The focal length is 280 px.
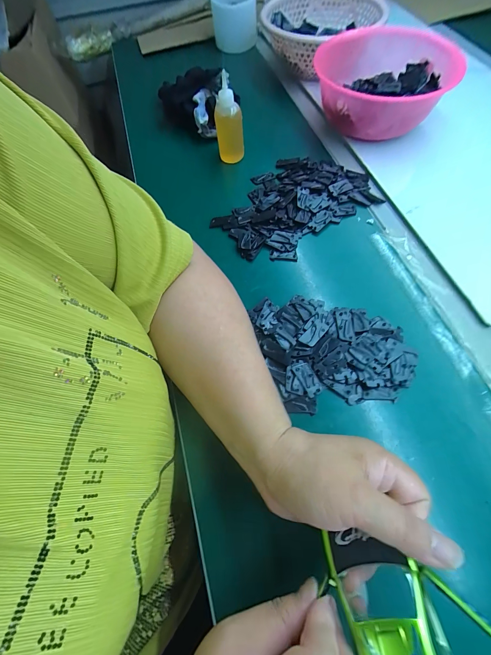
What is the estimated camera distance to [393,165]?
48.0 centimetres

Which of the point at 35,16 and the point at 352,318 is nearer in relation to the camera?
the point at 352,318

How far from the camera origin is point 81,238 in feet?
0.580

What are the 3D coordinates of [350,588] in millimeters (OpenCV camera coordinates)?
(66, 163, 177)

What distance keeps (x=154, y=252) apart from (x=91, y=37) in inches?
29.94

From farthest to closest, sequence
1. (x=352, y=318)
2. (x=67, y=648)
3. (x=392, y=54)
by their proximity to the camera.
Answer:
(x=392, y=54) → (x=352, y=318) → (x=67, y=648)

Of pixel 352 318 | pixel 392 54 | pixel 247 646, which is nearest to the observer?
pixel 247 646

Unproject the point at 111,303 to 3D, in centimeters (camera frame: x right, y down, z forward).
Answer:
(-9.7, -1.8, 20.6)

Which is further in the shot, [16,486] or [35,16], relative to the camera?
[35,16]

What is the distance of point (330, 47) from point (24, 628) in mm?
648

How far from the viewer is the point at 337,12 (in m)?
0.501

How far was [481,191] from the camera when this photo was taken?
1.757 feet

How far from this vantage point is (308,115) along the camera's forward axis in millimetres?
486

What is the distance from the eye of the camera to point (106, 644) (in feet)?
0.496

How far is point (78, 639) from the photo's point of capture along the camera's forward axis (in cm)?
14.1

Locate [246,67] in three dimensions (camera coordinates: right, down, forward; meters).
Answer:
(0.003, -0.507, 0.553)

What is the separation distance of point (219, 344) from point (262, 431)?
0.253ft

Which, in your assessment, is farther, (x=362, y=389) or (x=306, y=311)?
(x=306, y=311)

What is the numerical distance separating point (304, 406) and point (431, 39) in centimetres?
52.5

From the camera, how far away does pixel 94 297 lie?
194 mm

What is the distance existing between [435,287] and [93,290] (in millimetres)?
346

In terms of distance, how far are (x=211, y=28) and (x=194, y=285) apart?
0.727 metres

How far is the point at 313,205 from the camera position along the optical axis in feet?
1.236
